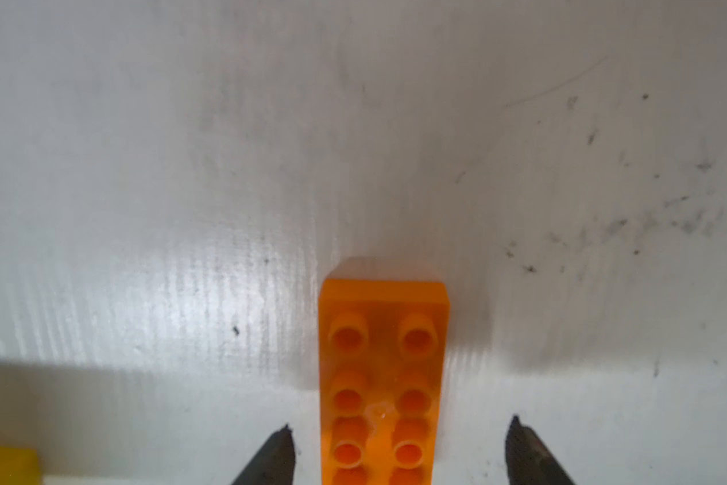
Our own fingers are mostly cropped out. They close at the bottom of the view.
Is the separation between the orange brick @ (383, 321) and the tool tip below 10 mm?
no
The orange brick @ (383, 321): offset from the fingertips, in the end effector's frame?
2 mm to the left; 30 mm up; 11 mm forward
